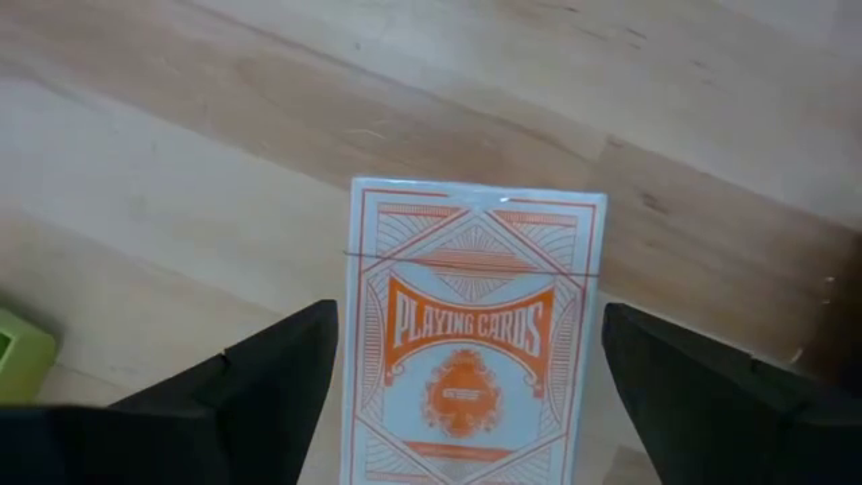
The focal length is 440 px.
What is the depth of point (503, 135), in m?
0.13
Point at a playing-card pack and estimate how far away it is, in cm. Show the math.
Pixel: (470, 270)
Opposite edges: (346, 330), (589, 344)
Size in pixels = √((589 - 346)² + (344 - 330)²) = 243 px
Actual size ≈ 6.3 cm
Distance from the camera = focal length × actual size / size in pixels = 440 × 6.3 / 243 = 11.4 cm
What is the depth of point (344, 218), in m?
0.13
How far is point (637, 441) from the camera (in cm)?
14.0
